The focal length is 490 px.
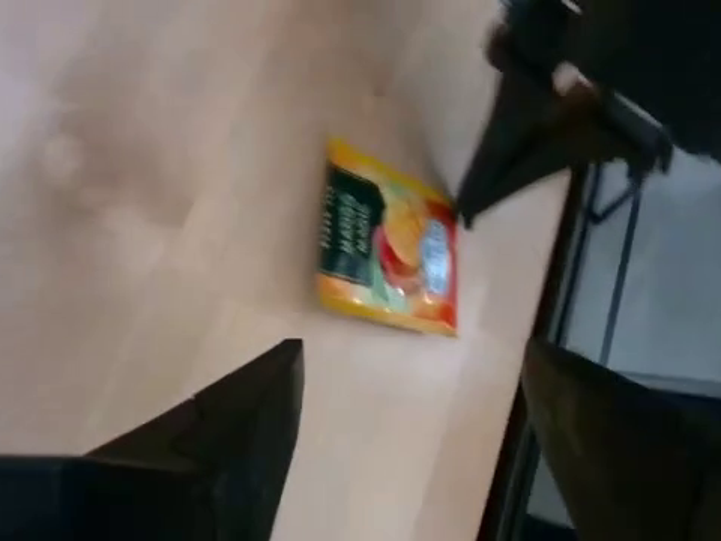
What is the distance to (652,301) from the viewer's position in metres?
2.19

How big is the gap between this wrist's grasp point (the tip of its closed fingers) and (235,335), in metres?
0.07

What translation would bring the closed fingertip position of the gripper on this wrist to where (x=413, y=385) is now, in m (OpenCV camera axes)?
(0.014, 0.030, 0.101)

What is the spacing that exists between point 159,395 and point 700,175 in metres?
3.12

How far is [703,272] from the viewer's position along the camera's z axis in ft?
8.42

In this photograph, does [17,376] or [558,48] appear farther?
[558,48]

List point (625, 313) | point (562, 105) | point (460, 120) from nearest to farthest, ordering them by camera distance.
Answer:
1. point (562, 105)
2. point (460, 120)
3. point (625, 313)

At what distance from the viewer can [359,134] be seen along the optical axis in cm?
19.6

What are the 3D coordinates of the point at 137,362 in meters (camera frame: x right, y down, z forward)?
(-0.065, 0.027, 0.141)

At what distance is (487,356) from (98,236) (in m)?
0.18

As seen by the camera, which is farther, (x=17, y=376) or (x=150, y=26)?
(x=150, y=26)

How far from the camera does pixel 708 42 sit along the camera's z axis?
10.6 centimetres

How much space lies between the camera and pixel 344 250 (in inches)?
7.20

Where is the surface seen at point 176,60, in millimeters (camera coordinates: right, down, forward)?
(-58, -66, 151)

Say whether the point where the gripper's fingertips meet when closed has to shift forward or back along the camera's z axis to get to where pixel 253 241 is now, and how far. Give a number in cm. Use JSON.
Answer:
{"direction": "forward", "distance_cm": 5.6}

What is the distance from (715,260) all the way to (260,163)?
3199mm

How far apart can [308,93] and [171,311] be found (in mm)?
93

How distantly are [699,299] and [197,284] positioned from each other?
9.742 ft

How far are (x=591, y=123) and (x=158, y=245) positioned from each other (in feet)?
0.48

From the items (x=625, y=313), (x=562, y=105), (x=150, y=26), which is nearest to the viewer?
(x=150, y=26)

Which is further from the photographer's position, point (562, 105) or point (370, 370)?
point (370, 370)

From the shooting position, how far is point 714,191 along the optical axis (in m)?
2.71

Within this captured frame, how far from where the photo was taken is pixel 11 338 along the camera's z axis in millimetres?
122

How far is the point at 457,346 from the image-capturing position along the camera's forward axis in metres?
0.23

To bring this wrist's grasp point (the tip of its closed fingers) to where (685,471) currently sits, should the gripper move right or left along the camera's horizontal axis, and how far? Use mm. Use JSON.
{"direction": "right", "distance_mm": 28}

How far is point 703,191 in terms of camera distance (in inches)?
102.76

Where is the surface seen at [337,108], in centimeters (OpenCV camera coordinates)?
(-0.9, -6.3, 19.0)
